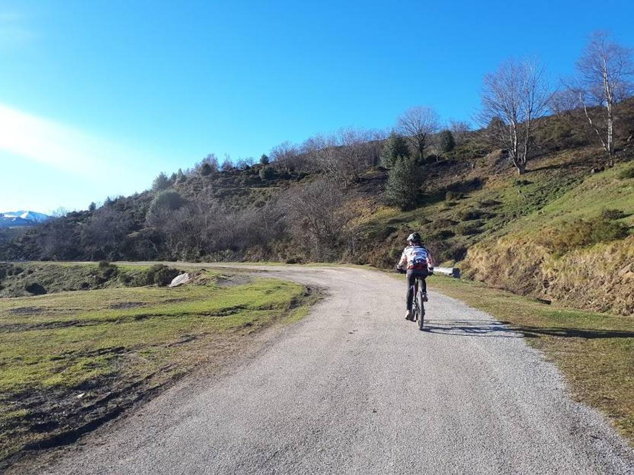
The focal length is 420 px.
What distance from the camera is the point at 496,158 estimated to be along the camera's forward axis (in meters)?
56.1

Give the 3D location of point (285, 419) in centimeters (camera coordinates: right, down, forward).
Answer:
(-32, 187, 435)

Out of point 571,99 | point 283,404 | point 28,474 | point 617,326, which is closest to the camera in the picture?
point 28,474

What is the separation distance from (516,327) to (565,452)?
5500 mm

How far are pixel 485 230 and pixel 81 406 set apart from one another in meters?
33.8

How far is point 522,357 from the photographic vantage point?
21.0 ft

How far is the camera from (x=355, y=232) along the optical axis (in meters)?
45.6

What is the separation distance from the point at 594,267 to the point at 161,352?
632 inches

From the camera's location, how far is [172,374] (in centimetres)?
595

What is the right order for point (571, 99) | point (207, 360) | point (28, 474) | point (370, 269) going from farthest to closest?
point (571, 99), point (370, 269), point (207, 360), point (28, 474)

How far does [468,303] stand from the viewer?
12570mm

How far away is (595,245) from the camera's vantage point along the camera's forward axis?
1719cm

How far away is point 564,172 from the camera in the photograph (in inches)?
1692

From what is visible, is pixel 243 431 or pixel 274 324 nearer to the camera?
pixel 243 431

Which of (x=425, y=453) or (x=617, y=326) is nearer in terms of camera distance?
(x=425, y=453)

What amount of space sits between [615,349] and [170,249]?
5995 centimetres

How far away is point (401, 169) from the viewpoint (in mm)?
53062

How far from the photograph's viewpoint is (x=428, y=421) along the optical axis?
13.8ft

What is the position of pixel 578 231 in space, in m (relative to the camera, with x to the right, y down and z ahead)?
(11.85, -0.27, 19.16)

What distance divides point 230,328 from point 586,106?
182 ft

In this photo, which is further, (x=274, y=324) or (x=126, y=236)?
(x=126, y=236)

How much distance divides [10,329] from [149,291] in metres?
8.02

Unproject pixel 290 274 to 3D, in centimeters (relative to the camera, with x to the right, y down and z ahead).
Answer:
(-171, 236, 2720)
